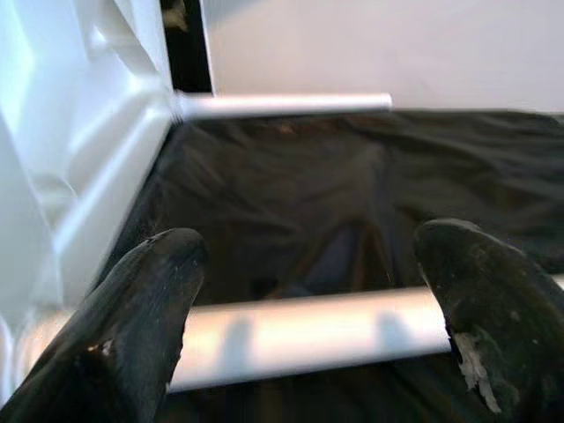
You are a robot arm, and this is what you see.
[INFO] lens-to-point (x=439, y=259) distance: 3 inches
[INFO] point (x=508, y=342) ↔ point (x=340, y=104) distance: 22 inches
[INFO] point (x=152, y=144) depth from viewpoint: 17 inches
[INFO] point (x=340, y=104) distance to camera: 23 inches
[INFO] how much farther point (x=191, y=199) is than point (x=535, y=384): 12 inches
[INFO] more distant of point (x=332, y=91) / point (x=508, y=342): Point (x=332, y=91)
